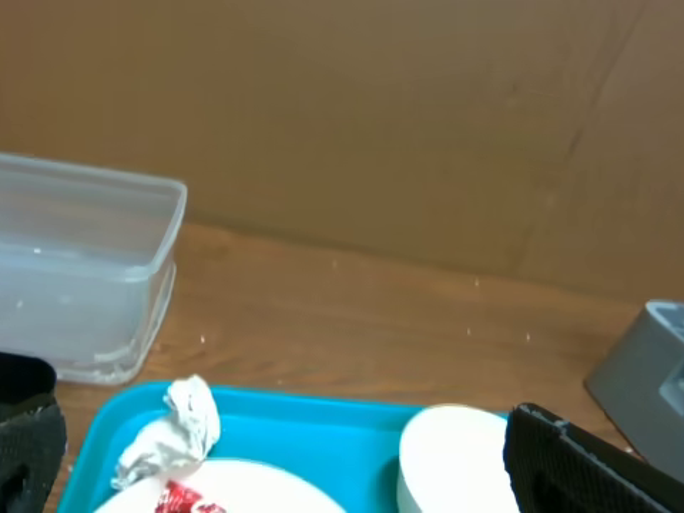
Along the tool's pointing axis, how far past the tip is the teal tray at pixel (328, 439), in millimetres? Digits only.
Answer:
183
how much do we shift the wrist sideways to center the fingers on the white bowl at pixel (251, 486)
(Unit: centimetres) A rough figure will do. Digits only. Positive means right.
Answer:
-2
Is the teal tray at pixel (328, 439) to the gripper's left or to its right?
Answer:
right
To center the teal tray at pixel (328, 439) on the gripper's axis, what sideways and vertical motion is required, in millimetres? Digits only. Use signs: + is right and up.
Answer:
[32, -206]
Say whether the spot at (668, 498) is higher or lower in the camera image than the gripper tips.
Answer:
lower
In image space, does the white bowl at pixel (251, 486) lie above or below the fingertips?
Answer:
below
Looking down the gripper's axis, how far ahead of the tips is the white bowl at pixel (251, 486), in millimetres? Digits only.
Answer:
128
